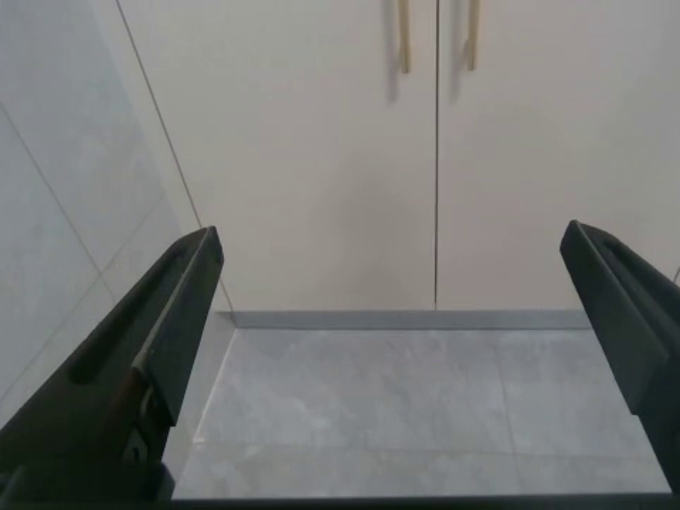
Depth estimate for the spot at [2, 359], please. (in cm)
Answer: 47.2
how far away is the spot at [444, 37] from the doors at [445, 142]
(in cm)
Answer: 14.8
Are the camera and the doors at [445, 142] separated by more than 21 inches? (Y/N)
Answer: Y
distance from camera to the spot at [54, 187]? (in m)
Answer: 0.541
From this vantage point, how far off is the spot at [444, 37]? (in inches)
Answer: 23.2
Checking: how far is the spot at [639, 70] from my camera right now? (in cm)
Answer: 58.6
